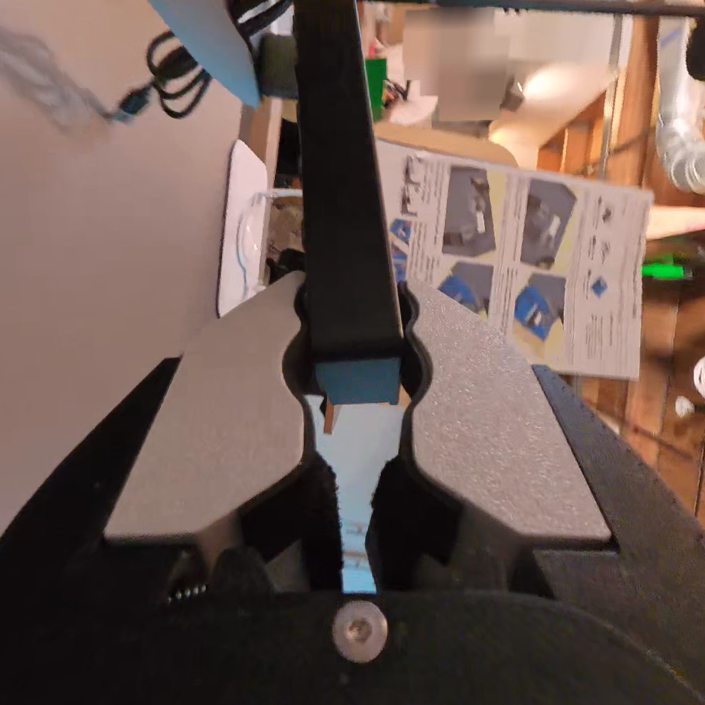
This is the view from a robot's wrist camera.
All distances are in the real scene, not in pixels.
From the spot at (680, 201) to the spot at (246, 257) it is 429.6 centimeters.
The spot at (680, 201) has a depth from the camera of 367.3 centimeters.
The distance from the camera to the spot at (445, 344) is 9.9 centimeters.
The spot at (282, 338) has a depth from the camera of 10.0 centimeters.
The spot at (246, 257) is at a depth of 63.0 centimeters.
